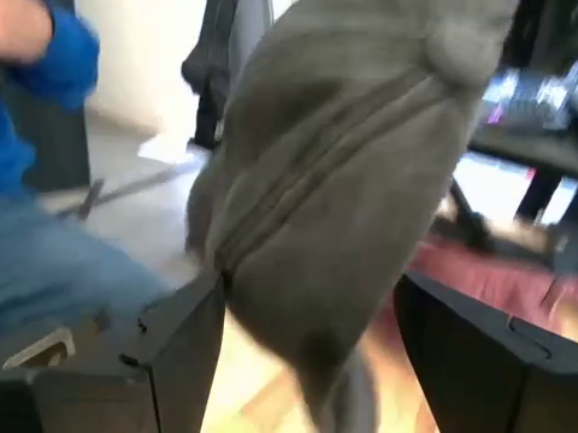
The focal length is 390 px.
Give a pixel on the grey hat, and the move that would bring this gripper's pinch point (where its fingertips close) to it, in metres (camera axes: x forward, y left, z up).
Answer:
(355, 181), offset (-0.015, -0.009, 0.027)

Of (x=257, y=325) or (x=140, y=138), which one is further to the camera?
(x=140, y=138)

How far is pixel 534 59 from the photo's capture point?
17.8cm

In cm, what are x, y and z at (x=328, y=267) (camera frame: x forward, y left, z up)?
(9.7, -1.0, -1.3)

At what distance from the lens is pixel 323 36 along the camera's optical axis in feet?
0.35

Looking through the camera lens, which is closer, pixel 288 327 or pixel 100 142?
pixel 288 327

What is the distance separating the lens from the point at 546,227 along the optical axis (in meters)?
0.60

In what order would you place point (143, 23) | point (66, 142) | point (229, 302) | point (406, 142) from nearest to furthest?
point (406, 142) < point (229, 302) < point (66, 142) < point (143, 23)

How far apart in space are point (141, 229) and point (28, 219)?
4.988 feet

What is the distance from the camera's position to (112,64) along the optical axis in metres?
3.22

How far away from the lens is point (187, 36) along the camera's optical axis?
2829mm

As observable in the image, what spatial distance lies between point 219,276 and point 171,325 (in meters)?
0.03

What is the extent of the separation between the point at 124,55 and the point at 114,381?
3.61m

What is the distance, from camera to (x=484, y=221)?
49.9cm

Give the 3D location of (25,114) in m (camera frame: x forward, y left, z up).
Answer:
(1.902, 1.315, 0.508)

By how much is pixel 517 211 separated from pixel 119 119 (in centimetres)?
349.7

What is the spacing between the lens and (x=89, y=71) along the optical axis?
0.58 meters

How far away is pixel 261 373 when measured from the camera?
0.31m
